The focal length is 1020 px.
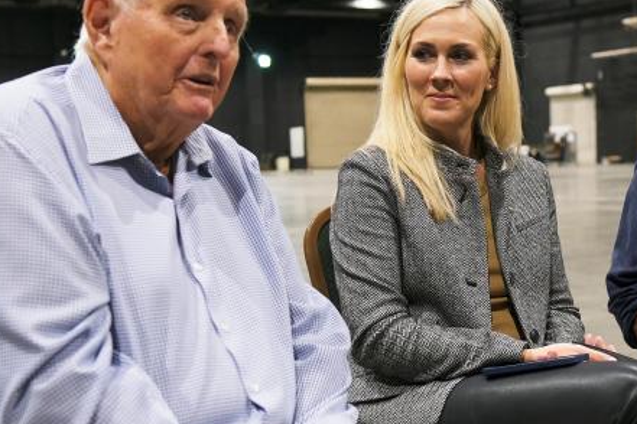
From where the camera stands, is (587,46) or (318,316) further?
(587,46)

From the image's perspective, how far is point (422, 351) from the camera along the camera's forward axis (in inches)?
63.9

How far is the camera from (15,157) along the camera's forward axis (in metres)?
1.20

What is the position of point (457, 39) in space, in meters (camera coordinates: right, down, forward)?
(0.26, -0.32, 1.87)

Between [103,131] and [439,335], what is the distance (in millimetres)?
641

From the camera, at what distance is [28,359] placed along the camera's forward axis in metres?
1.14

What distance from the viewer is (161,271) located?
1.28m

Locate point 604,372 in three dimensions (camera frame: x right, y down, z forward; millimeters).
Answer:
(416, 234, 1444)

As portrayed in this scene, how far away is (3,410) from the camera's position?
1142mm

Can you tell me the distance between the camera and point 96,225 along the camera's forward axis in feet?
4.13

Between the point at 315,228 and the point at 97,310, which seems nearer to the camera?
the point at 97,310

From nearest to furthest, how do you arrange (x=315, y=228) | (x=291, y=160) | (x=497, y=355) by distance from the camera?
(x=497, y=355), (x=315, y=228), (x=291, y=160)

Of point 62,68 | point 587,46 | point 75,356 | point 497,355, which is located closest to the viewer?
point 75,356

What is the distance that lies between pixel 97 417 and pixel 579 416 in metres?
0.68

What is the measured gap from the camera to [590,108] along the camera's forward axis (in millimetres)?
21204

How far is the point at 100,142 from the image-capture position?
1.30m

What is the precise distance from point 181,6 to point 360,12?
2535cm

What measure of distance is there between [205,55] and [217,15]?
2.2 inches

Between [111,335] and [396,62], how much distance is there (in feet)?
2.91

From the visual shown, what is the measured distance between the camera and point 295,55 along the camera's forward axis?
25.7 meters

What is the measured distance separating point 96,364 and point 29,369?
0.23ft

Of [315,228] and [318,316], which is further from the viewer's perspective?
[315,228]

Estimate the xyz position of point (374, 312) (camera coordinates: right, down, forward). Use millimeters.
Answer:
(93, 166, 1677)
